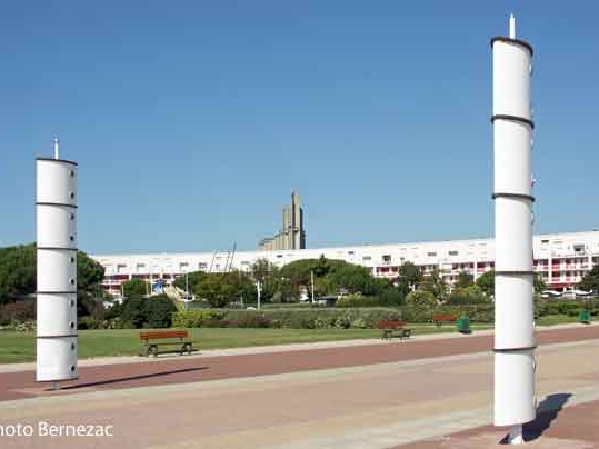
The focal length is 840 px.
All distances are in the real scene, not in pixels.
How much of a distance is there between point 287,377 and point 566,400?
6990mm

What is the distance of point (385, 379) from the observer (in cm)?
1879

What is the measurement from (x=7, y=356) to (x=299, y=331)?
745 inches

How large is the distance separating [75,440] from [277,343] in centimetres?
2059

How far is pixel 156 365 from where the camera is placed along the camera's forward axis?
76.7 feet

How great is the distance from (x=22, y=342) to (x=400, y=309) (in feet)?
89.8

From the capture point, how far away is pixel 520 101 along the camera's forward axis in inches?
406

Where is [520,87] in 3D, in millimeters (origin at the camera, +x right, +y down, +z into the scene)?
(2720, -1688, 10309)

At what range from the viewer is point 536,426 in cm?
1177

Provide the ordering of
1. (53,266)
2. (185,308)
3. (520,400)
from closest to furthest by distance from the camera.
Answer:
(520,400), (53,266), (185,308)

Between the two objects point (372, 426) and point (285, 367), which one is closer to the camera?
point (372, 426)

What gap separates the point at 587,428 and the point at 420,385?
243 inches

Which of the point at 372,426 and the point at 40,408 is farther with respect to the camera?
the point at 40,408

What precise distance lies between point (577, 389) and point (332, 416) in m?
5.66

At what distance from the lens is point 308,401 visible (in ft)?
49.1

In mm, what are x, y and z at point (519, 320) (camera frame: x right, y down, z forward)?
(2669, 1166, 10169)

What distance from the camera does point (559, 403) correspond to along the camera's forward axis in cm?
1403

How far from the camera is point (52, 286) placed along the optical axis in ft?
56.1

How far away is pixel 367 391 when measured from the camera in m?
16.4

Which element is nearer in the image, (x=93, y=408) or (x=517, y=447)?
(x=517, y=447)

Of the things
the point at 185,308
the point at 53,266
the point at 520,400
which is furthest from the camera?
the point at 185,308

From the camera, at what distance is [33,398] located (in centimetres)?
1590

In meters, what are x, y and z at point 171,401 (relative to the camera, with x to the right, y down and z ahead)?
(-2.31, 3.21, 15.28)
